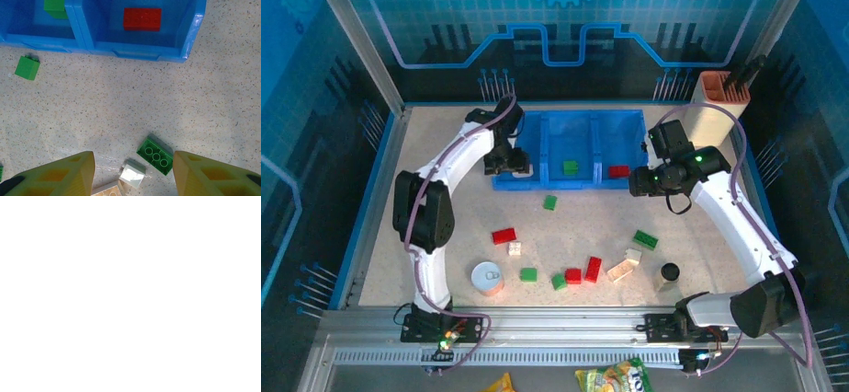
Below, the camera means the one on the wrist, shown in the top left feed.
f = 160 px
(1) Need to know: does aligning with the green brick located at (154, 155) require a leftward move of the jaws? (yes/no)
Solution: no
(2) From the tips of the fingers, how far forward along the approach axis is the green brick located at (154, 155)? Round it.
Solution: 14 centimetres
